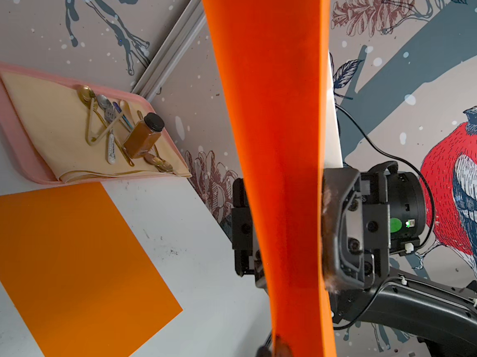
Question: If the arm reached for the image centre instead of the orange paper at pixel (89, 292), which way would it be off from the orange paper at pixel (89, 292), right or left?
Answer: Right

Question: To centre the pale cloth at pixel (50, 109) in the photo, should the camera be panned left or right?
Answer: Left

